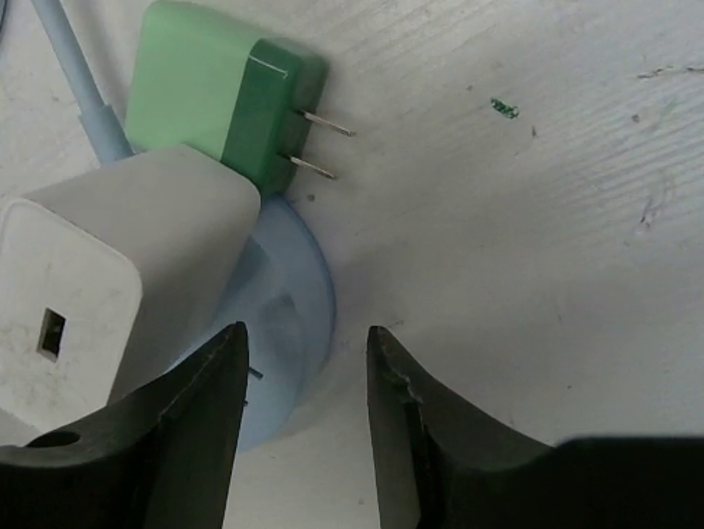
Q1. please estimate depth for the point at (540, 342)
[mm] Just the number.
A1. 174

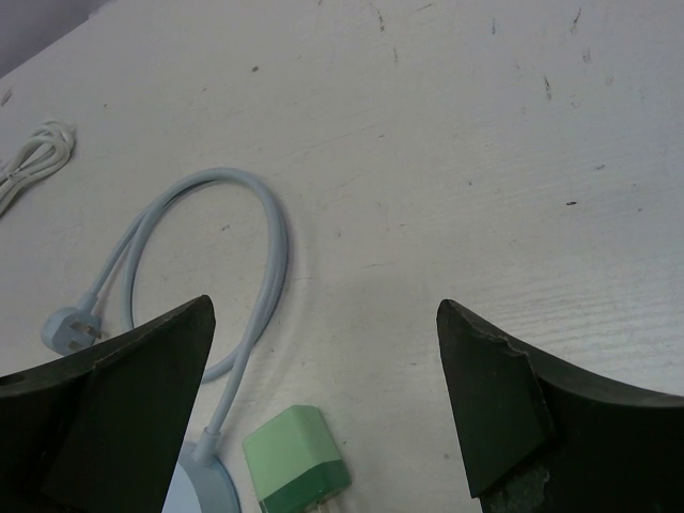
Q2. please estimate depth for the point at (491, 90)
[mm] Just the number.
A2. 241

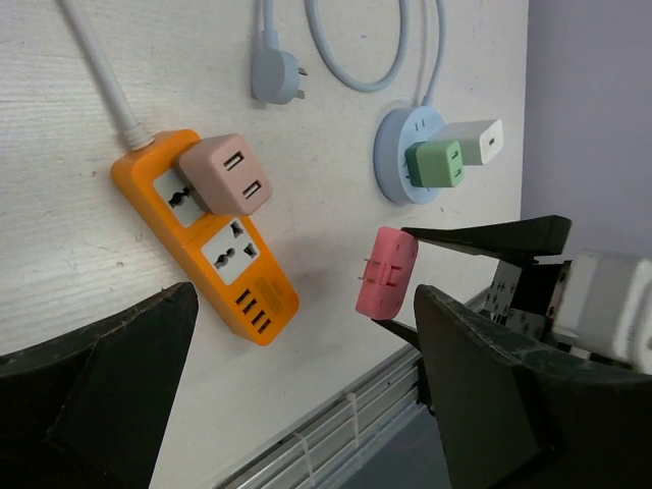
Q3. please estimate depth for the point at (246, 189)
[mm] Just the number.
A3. 212

